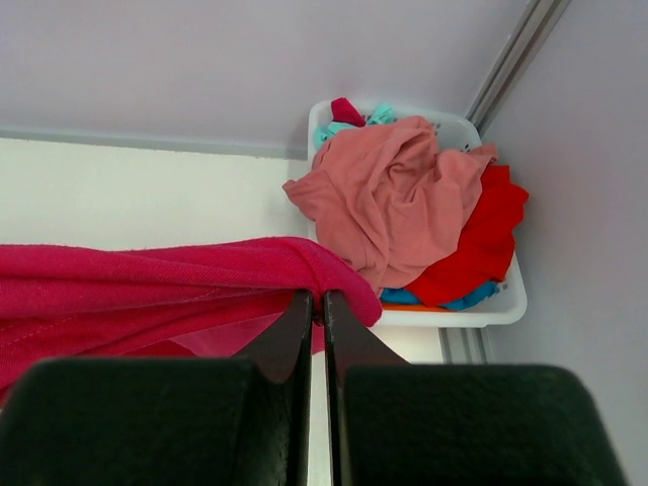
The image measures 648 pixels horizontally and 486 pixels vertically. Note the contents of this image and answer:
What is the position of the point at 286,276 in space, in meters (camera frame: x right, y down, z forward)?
(-0.014, 0.012, 0.139)

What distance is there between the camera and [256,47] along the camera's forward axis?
526mm

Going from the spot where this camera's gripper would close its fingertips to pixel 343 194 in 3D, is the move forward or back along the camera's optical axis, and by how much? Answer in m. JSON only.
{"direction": "forward", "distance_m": 0.300}

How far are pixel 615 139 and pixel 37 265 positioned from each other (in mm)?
472

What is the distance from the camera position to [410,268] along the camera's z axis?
1.514ft

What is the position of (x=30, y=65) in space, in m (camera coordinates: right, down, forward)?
(-0.405, -0.244, 0.540)

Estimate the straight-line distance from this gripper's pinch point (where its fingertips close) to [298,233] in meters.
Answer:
0.45

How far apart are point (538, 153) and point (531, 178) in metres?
0.03

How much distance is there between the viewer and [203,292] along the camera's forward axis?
0.462 feet

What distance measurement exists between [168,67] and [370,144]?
0.31 m

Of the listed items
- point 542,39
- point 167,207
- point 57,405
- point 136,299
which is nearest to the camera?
point 57,405

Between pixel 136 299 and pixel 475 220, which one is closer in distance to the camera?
pixel 136 299

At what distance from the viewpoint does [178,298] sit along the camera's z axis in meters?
0.14

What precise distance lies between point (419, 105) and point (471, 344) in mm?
368

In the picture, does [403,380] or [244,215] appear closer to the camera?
[403,380]

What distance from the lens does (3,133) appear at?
0.63m

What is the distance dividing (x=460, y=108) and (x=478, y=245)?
264 mm

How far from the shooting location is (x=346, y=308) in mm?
117

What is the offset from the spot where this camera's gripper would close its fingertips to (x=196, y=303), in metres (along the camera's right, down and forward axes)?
(-0.046, 0.005, 0.001)

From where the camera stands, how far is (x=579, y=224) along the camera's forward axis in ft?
1.39

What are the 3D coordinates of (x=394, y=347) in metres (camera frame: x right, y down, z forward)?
(0.091, 0.138, 0.521)

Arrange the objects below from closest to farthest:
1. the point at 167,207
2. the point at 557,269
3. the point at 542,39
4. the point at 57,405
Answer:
the point at 57,405
the point at 557,269
the point at 542,39
the point at 167,207

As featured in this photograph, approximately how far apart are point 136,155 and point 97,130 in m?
0.08

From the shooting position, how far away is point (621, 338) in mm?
367

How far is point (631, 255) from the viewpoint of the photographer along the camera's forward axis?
362 mm

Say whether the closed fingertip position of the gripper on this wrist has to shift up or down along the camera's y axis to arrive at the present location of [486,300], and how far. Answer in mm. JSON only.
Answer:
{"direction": "down", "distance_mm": 56}
